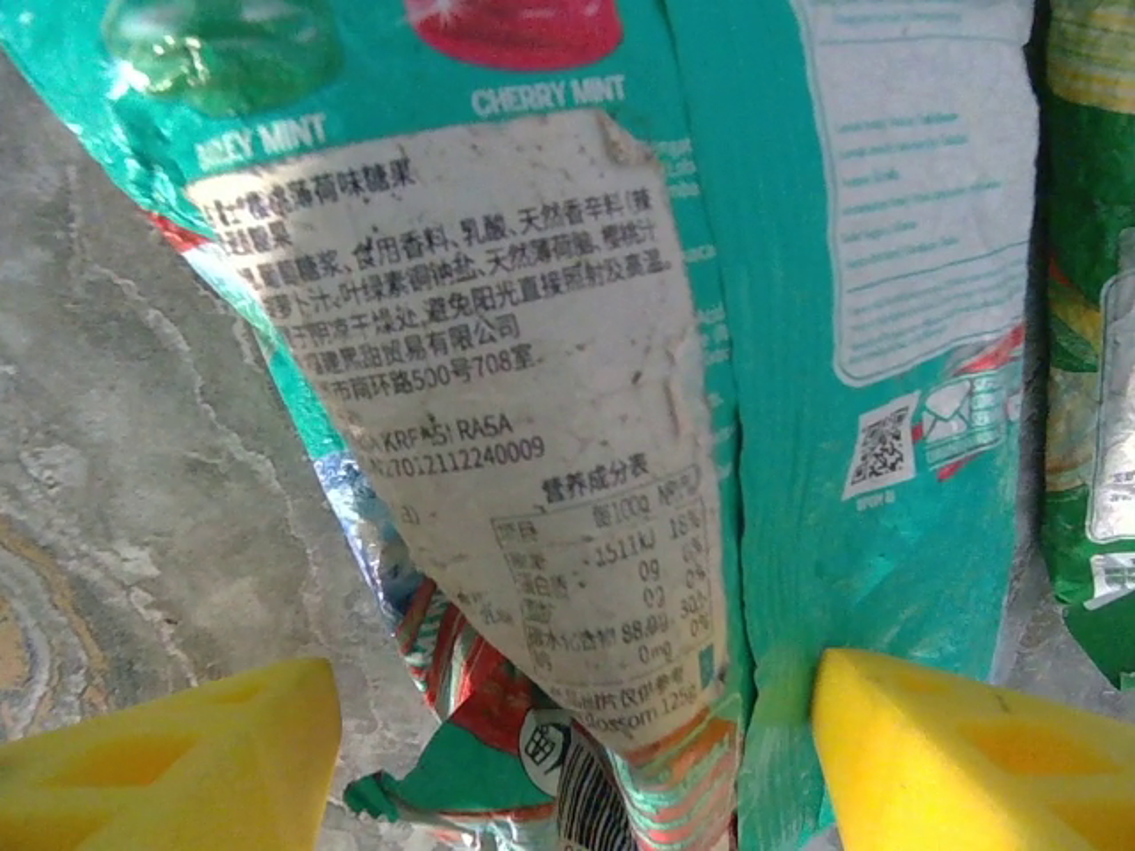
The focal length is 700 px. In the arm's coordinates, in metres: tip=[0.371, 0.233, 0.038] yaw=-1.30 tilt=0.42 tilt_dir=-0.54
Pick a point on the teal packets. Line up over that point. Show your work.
Teal packets: pixel (887, 266)
Going straight down, the gripper lands at: (577, 688)
Offset right in the picture ≈ 0.030 m
Offset up in the picture ≈ 0.054 m
Picture right, in the arm's axes = (cos(yaw), sin(yaw)) = (cos(-1.30), sin(-1.30)) = (0.267, -0.964)
Picture up, in the arm's axes = (-sin(yaw), cos(yaw)) = (0.964, 0.267)
Move = offset right * picture right + offset up * picture up = 0.030 * (0.267, -0.964) + 0.054 * (0.964, 0.267) = (0.060, -0.015) m
New position = tip + move = (0.371, 0.233) + (0.060, -0.015) = (0.431, 0.218) m
Length of the move = sqrt(0.060^2 + (-0.015)^2) = 0.062 m
Lined up to begin with (within 0.02 m)? 0.062 >= 0.02, so no
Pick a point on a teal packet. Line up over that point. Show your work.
Teal packet: pixel (532, 408)
Going straight down, the gripper lands at: (577, 688)
Offset right in the picture ≈ -0.012 m
Offset up in the picture ≈ 0.043 m
Picture right, in the arm's axes = (cos(yaw), sin(yaw)) = (cos(-1.30), sin(-1.30)) = (0.267, -0.964)
Picture up, in the arm's axes = (-sin(yaw), cos(yaw)) = (0.964, 0.267)
Move = offset right * picture right + offset up * picture up = -0.012 * (0.267, -0.964) + 0.043 * (0.964, 0.267) = (0.038, 0.023) m
New position = tip + move = (0.371, 0.233) + (0.038, 0.023) = (0.409, 0.256) m
Length of the move = sqrt(0.038^2 + 0.023^2) = 0.044 m
Lined up to begin with (within 0.02 m)? 0.044 >= 0.02, so no
